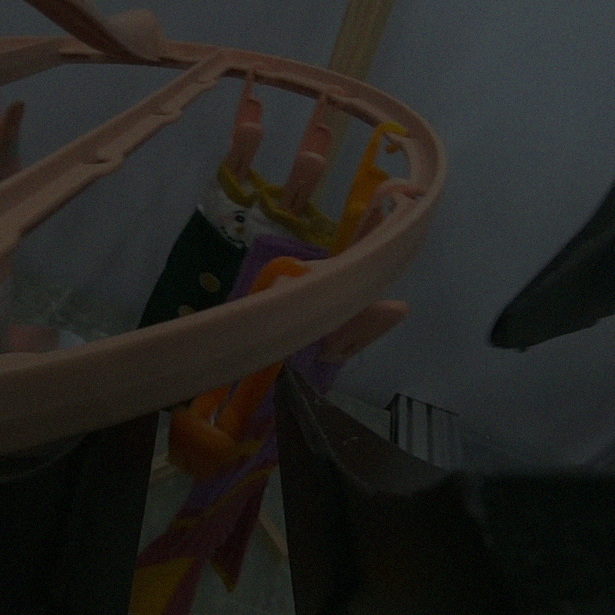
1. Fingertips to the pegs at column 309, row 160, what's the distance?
13.3 cm
